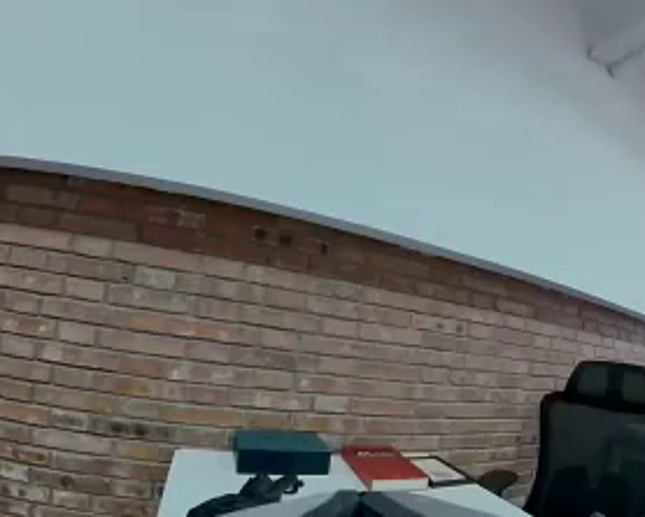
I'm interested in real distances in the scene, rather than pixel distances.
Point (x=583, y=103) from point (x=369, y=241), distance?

1.309 meters

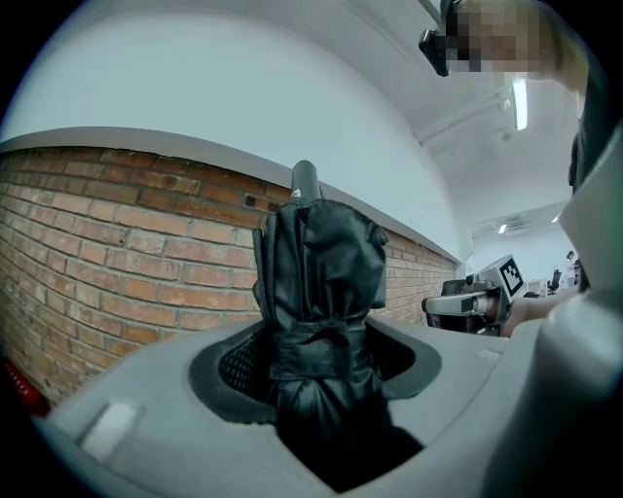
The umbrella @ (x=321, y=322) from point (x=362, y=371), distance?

0.047 meters

